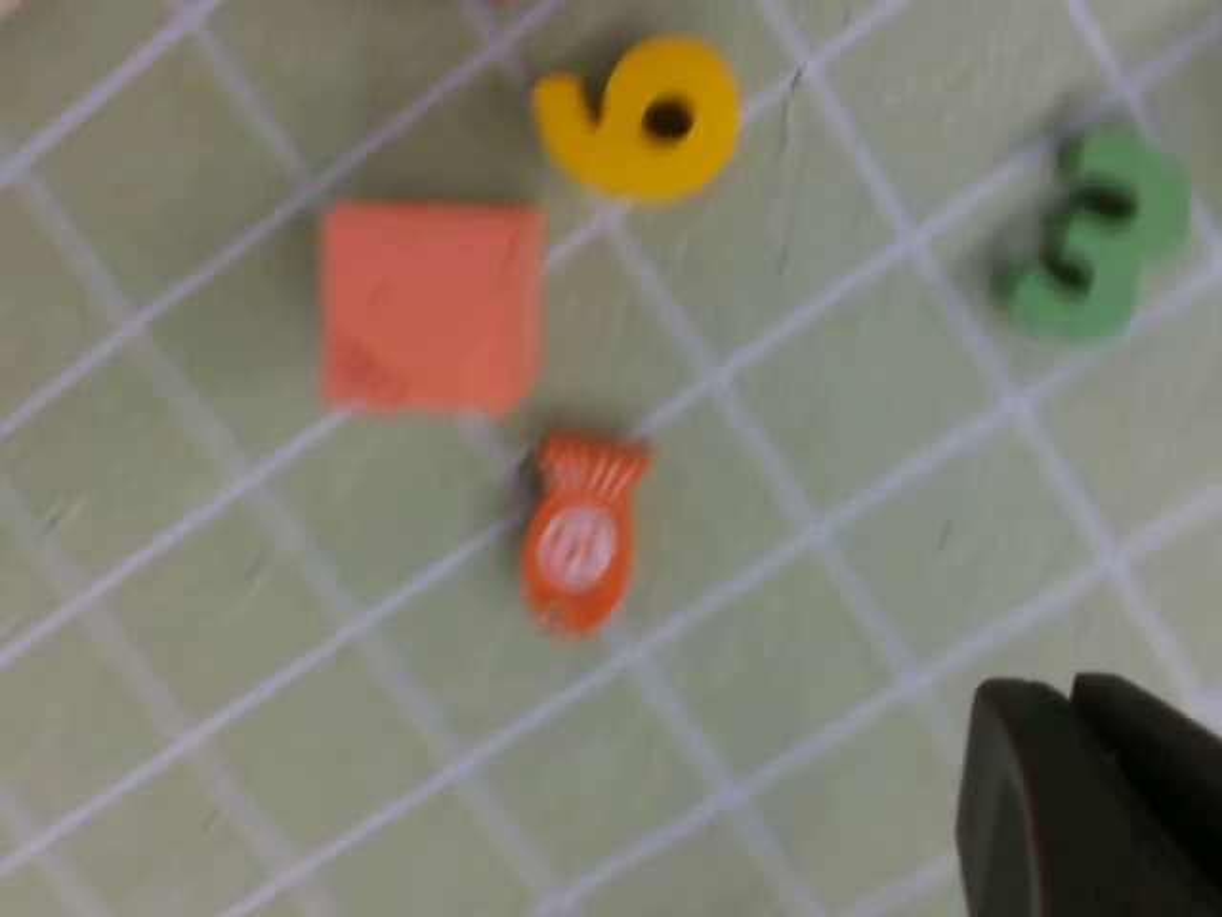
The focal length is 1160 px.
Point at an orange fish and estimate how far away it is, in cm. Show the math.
Position in the image: (579, 535)
Edges: (563, 634), (596, 440)
Size in pixels = √((596 - 563)² + (634 - 440)²) = 197 px
Physical size ≈ 4.2 cm
Distance = focal length × physical size / size in pixels = 1160 × 4.2 / 197 = 24.7 cm
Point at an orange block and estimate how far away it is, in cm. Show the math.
Position in the image: (430, 285)
Edges: (324, 305), (539, 311)
Size in pixels = √((539 - 324)² + (311 - 305)²) = 215 px
Physical size ≈ 4.2 cm
Distance = focal length × physical size / size in pixels = 1160 × 4.2 / 215 = 22.7 cm
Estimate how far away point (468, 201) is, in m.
0.246
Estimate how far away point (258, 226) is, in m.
0.251
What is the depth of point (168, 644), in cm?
26.8
